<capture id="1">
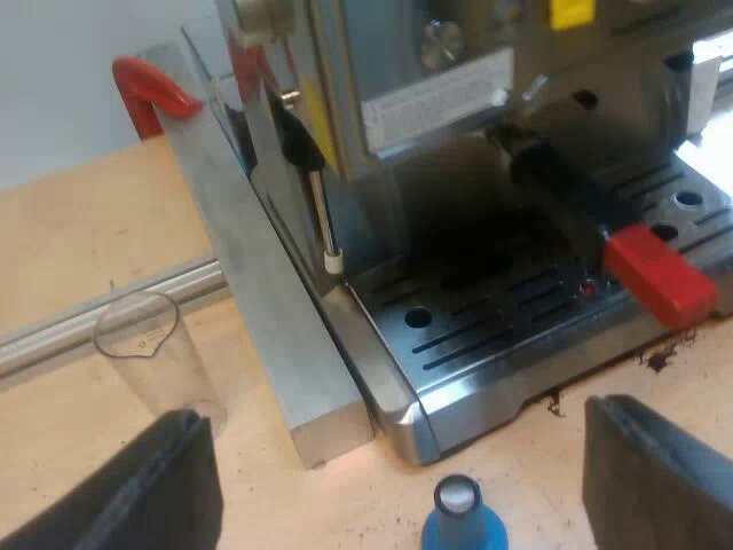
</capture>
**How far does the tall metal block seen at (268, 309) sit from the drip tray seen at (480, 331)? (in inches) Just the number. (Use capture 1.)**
6.1

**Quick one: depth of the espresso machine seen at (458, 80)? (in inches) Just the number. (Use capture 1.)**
11.4

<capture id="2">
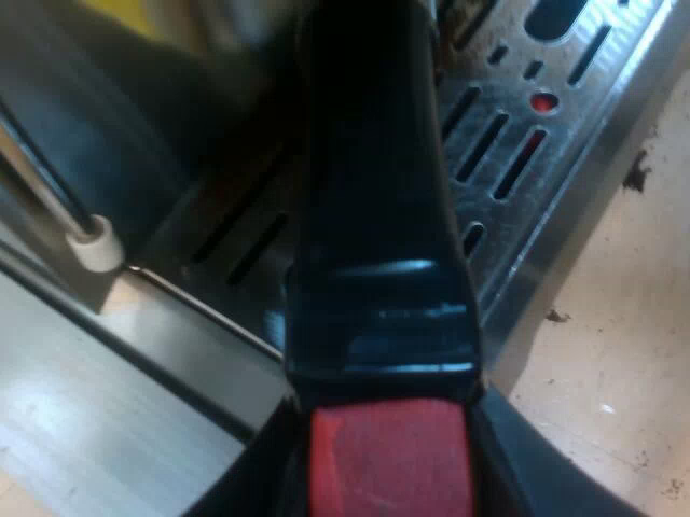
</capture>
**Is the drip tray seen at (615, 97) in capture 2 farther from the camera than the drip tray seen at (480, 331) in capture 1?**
no

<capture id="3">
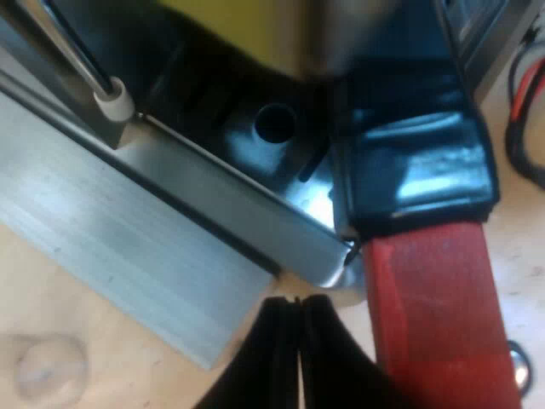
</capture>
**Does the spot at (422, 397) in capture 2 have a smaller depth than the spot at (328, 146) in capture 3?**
yes

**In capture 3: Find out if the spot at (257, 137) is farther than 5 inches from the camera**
yes

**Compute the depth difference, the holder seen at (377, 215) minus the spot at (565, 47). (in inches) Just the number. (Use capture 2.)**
-6.7

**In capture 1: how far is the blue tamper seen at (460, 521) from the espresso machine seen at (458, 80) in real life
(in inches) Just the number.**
8.7

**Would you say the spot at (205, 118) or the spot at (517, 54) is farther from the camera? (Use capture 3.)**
spot at (517, 54)

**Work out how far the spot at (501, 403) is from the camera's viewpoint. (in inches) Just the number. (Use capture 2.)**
4.0

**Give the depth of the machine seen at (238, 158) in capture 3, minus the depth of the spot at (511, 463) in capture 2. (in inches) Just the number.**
5.8

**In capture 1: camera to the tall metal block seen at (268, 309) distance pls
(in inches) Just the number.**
19.7

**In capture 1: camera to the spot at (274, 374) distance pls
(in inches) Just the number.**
18.1

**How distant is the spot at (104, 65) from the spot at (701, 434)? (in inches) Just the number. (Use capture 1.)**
27.3

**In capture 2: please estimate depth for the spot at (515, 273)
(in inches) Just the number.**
8.9

